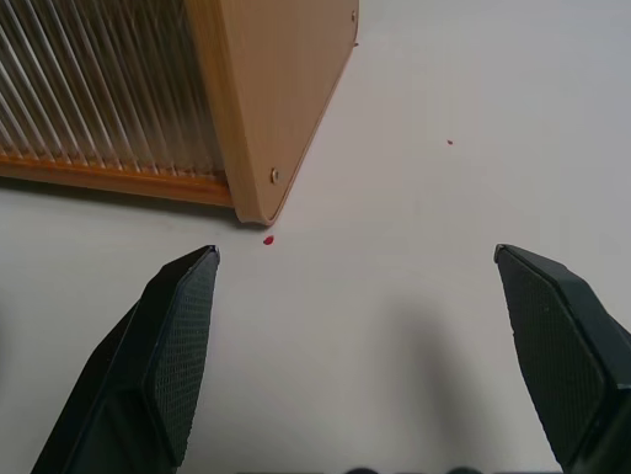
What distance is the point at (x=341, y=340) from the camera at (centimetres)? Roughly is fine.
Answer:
15 centimetres
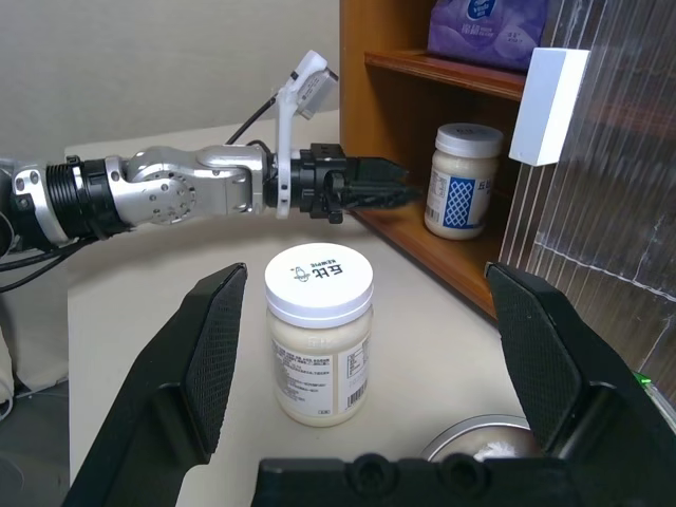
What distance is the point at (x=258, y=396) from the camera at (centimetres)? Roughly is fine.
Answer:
24 centimetres
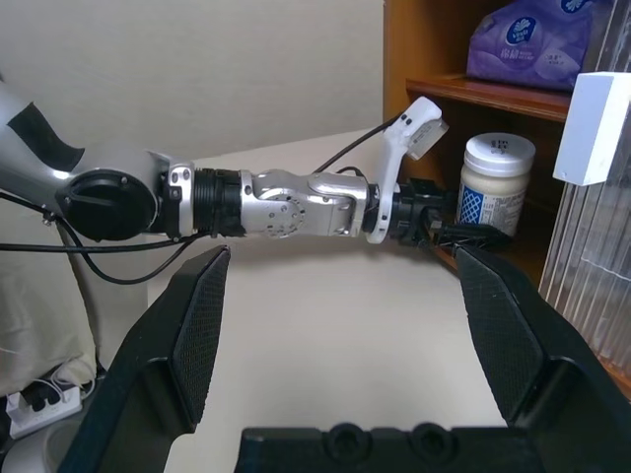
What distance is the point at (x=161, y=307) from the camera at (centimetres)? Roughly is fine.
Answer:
8 centimetres
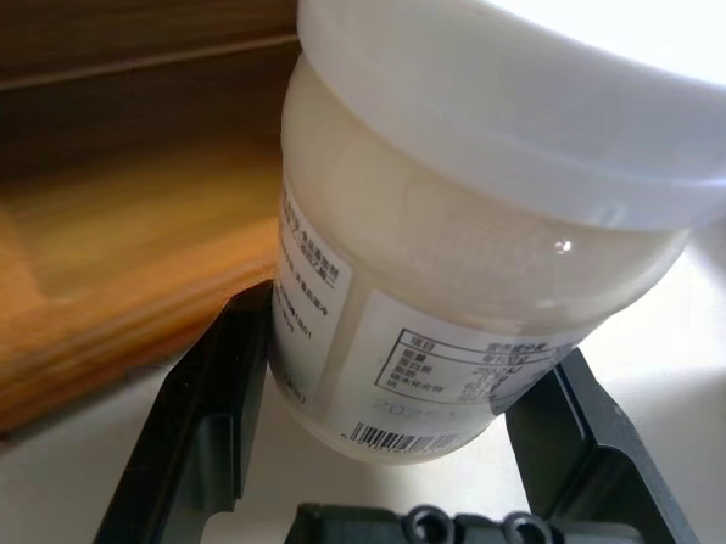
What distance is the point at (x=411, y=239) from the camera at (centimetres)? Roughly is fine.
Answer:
5 centimetres
